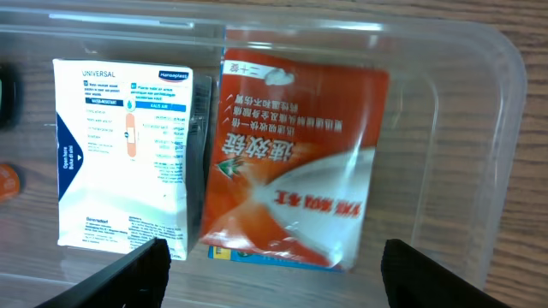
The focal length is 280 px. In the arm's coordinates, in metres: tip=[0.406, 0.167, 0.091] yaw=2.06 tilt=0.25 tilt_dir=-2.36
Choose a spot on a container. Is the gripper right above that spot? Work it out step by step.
Container: at (451, 61)
Where the gripper would land: (276, 219)
Gap right in the image ~ 0.102 m
Gap up in the image ~ 0.076 m
Image right, in the arm's axes = (cos(yaw), sin(yaw)) = (cos(2.06), sin(2.06)) = (-0.470, 0.883)
Image up, in the arm's axes = (-sin(yaw), cos(yaw)) = (-0.883, -0.470)
Move = gap right * image right + gap up * image up = 0.102 * (-0.470, 0.883) + 0.076 * (-0.883, -0.470) = (-0.115, 0.054) m
New position = tip + move = (0.406, 0.167) + (-0.115, 0.054) = (0.291, 0.221) m
Length of the move = sqrt((-0.115)**2 + 0.054**2) = 0.127 m
Lined up (within 0.02 m)? 0.127 >= 0.02, so no
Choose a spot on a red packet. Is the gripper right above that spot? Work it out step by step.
Red packet: at (301, 108)
Where the gripper would land: (276, 219)
Gap right in the image ~ 0.010 m
Gap up in the image ~ 0.048 m
Image right, in the arm's axes = (cos(yaw), sin(yaw)) = (cos(2.06), sin(2.06)) = (-0.470, 0.883)
Image up, in the arm's axes = (-sin(yaw), cos(yaw)) = (-0.883, -0.470)
Move = gap right * image right + gap up * image up = 0.010 * (-0.470, 0.883) + 0.048 * (-0.883, -0.470) = (-0.047, -0.014) m
New position = tip + move = (0.406, 0.167) + (-0.047, -0.014) = (0.359, 0.153) m
Length of the move = sqrt((-0.047)**2 + (-0.014)**2) = 0.049 m
Lined up (within 0.02 m)? 0.049 >= 0.02, so no
